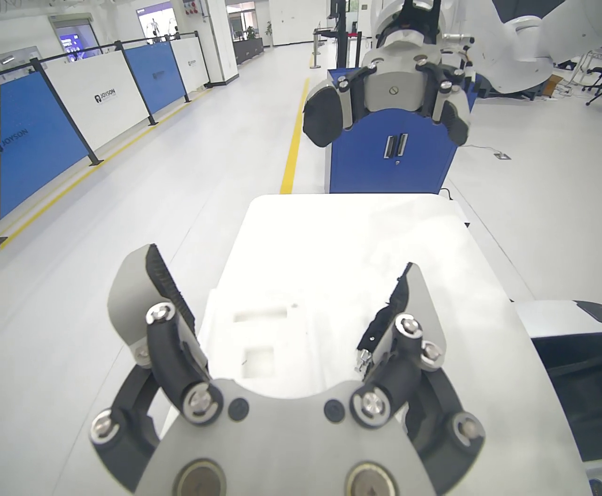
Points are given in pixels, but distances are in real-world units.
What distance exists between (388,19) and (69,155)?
371.1cm

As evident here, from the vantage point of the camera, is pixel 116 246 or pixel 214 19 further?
pixel 214 19

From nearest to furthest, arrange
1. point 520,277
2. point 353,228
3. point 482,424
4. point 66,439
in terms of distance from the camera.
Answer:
1. point 482,424
2. point 353,228
3. point 66,439
4. point 520,277

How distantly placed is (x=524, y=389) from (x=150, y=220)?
213.1 centimetres

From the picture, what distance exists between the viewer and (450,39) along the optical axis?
0.720ft

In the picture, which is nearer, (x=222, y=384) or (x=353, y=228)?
(x=222, y=384)

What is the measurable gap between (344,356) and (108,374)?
1155mm

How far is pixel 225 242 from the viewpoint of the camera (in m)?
1.51

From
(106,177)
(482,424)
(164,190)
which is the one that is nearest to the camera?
(482,424)

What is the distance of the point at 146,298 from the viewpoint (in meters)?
0.08

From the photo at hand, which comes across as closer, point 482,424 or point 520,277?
point 482,424

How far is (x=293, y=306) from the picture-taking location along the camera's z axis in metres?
0.41

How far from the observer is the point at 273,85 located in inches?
188.31

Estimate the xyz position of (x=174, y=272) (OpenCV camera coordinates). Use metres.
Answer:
(-0.697, 0.121, 1.365)

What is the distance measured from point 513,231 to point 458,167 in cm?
87.9

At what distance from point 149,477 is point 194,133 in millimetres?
3802

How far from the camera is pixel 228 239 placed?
5.010 feet

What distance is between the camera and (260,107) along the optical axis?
3.71m

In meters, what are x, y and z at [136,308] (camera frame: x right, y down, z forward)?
(-0.056, 0.021, 0.081)

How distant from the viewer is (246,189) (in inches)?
77.34

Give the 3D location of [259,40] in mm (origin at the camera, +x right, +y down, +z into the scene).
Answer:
(-774, -5807, 5862)

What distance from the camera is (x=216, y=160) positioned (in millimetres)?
2433

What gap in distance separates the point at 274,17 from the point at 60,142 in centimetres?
617.2
